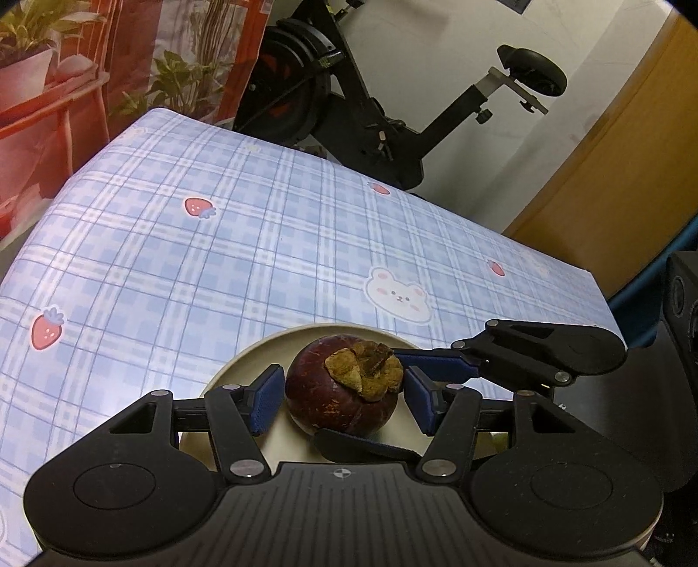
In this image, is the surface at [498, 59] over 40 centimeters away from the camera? Yes.
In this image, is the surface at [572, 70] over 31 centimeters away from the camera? Yes.
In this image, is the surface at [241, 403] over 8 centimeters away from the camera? Yes.
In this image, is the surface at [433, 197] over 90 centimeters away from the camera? Yes.
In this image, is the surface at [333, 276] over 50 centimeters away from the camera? No.
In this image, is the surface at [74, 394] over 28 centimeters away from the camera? No.
